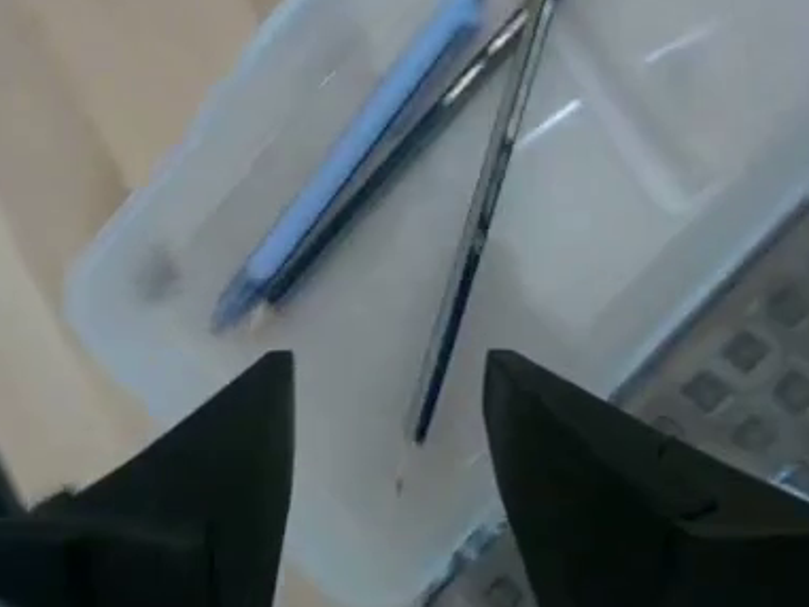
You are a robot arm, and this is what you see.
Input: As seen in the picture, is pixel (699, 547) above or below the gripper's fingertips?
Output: Below.
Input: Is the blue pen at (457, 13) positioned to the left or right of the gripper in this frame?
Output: Right.
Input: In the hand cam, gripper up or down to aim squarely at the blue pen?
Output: Up.
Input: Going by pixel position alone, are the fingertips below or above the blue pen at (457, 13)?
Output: Below.
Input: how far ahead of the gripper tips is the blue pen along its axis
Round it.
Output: 13 cm.
